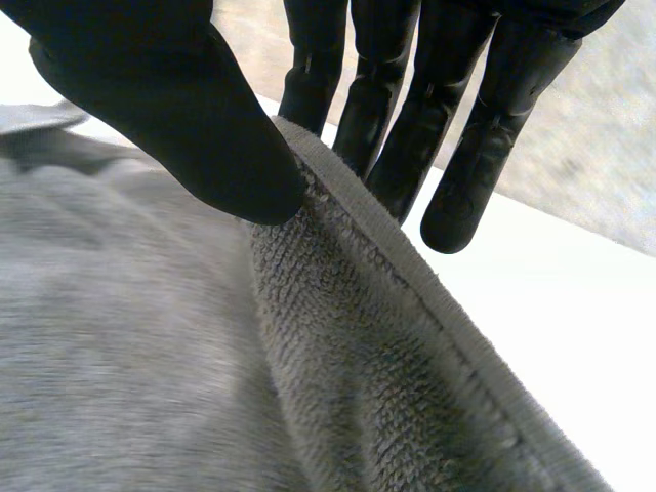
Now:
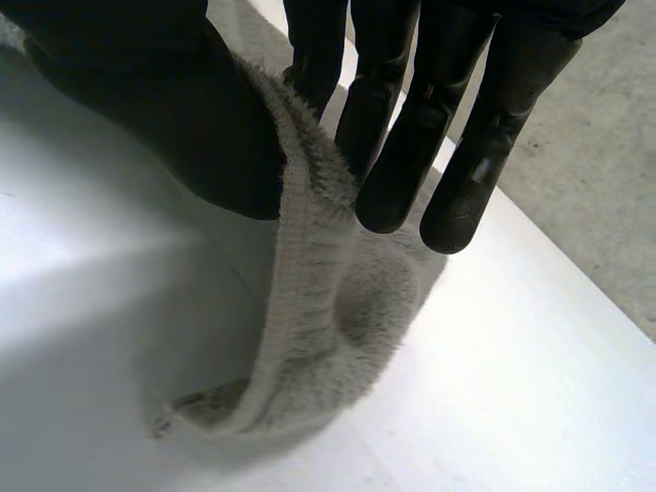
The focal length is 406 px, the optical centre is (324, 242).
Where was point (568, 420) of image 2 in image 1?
out of view
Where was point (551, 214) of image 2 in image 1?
[620, 224]
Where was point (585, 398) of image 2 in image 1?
out of view
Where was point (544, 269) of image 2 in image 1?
[640, 288]
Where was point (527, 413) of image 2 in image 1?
out of view
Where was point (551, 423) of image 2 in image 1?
out of view
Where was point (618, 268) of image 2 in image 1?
out of view
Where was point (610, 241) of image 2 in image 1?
out of view
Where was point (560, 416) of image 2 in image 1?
out of view
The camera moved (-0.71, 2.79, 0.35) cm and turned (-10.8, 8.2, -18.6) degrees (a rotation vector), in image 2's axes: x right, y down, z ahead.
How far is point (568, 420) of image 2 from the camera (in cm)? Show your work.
In image 1: out of view, so can't triangulate
Depth: about 26.5 cm
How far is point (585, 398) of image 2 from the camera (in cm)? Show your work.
In image 1: out of view, so can't triangulate
Depth: about 30.0 cm
